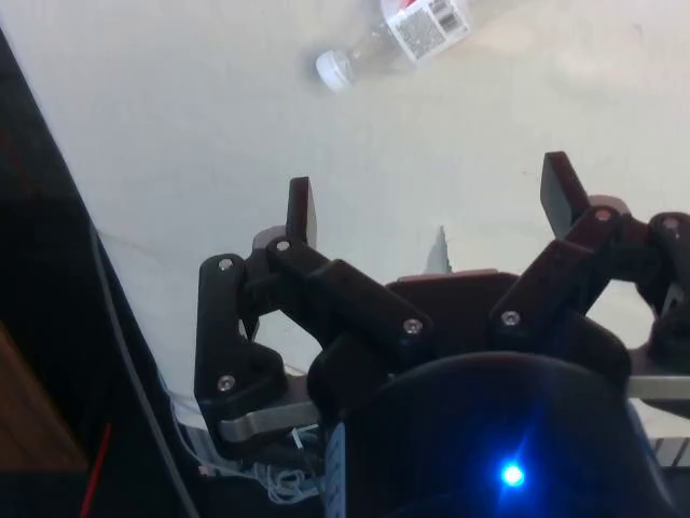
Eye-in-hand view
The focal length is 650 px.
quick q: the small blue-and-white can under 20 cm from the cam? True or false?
I don't see any small blue-and-white can in this image.
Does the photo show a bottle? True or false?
true
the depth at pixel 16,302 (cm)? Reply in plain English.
The depth is 138.4 cm.
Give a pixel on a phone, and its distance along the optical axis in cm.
This photo doesn't show any phone.
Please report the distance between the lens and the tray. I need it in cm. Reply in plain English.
I don't see any tray in this image.
